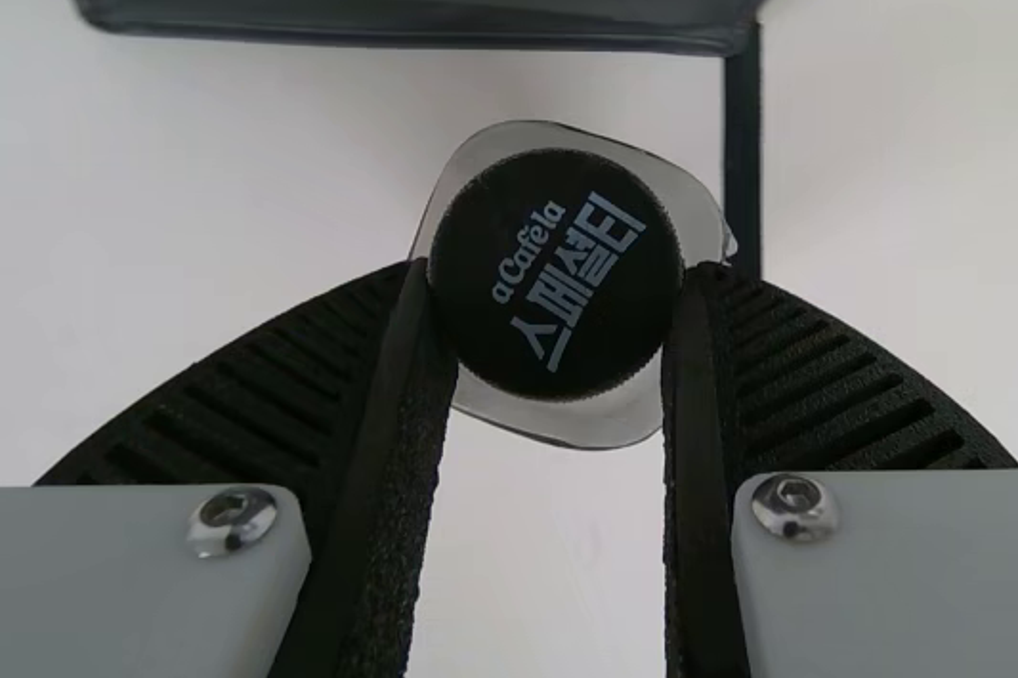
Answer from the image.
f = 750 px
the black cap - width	36 mm
